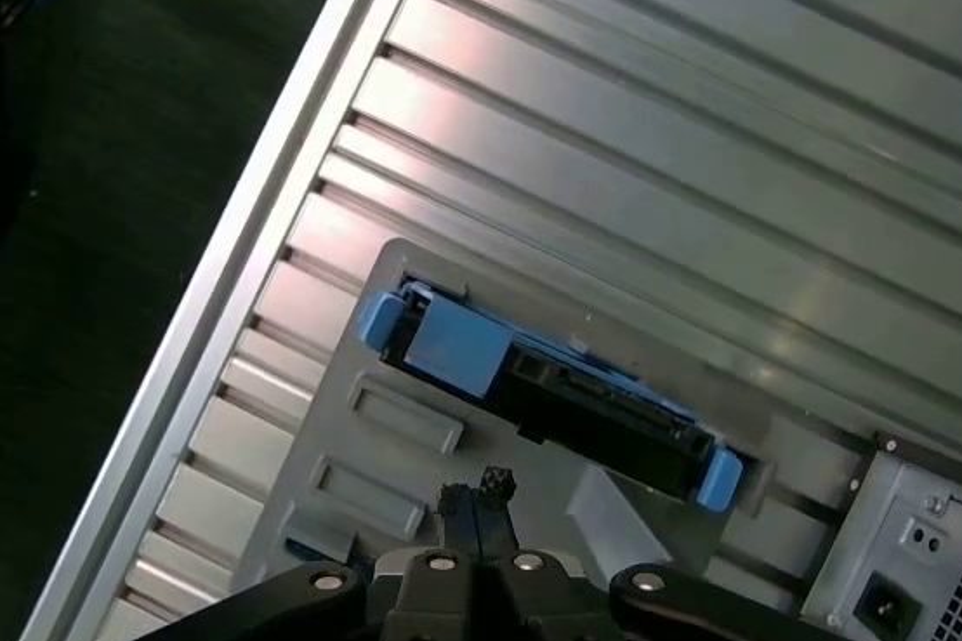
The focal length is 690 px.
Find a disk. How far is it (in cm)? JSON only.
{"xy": [546, 391], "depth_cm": 20.3}
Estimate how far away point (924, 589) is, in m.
0.297
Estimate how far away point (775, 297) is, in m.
0.354
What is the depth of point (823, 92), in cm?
35.4
